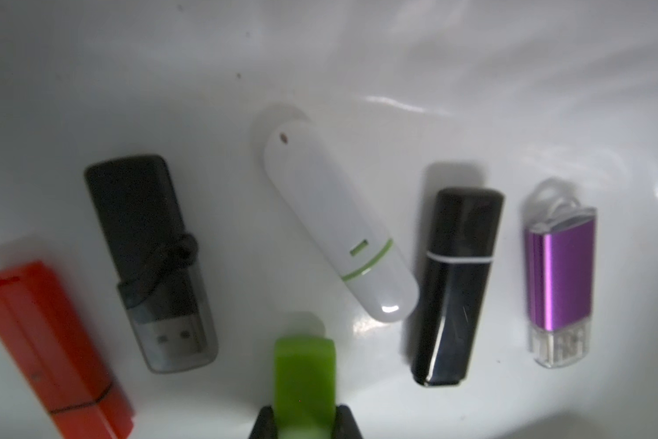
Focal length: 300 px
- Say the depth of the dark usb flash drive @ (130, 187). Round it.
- ~3 inches
